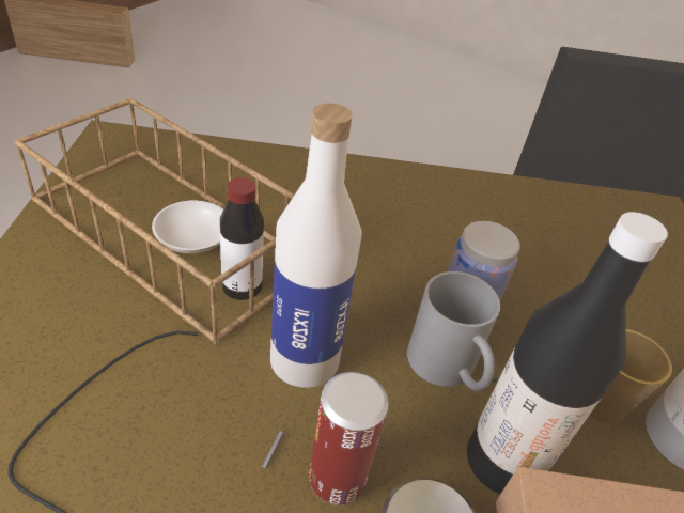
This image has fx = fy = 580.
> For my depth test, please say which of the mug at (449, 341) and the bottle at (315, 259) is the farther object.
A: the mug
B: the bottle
A
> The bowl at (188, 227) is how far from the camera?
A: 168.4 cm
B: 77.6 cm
B
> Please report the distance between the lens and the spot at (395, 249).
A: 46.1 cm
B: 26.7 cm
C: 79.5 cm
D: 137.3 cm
C
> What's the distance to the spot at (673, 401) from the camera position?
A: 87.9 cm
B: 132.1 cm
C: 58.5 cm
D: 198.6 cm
C
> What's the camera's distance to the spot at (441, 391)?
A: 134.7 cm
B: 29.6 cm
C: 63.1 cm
C
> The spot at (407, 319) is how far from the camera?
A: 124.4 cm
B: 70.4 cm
B
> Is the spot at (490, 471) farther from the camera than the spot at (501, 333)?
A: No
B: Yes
A
